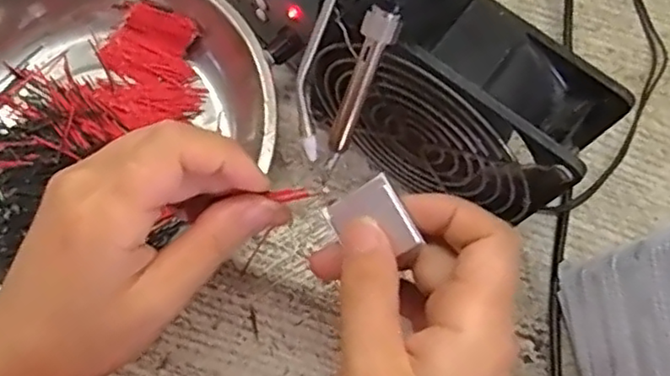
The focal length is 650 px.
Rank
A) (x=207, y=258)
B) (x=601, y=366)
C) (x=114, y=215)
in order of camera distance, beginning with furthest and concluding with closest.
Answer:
1. (x=601, y=366)
2. (x=207, y=258)
3. (x=114, y=215)

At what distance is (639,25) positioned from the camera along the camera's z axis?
0.396 m

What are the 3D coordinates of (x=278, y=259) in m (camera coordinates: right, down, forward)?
(-0.030, 0.037, 0.343)

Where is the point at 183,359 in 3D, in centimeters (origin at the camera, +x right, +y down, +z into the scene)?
(-7.7, 8.6, 32.5)

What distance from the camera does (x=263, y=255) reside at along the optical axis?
1.124 ft

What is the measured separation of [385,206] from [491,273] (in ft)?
0.147

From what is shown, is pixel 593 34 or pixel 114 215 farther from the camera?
pixel 593 34

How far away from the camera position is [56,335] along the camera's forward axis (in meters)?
0.227

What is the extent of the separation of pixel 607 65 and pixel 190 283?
0.278m

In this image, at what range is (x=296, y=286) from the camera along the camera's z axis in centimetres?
34.0

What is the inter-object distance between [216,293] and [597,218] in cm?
20.8

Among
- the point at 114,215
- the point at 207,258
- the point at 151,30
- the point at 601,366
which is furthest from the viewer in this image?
the point at 151,30

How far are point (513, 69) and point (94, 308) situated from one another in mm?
177

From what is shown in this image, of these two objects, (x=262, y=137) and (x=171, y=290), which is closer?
(x=171, y=290)

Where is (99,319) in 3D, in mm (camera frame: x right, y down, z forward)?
(-83, 46, 226)

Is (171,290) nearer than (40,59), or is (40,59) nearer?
(171,290)

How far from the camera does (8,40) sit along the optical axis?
1.077ft

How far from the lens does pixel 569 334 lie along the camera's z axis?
1.112 feet

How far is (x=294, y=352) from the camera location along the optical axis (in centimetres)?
33.0

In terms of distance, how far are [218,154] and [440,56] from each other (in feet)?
0.298

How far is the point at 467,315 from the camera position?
22.1 cm

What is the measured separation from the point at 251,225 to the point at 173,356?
0.374 ft

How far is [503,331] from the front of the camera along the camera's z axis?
0.221m
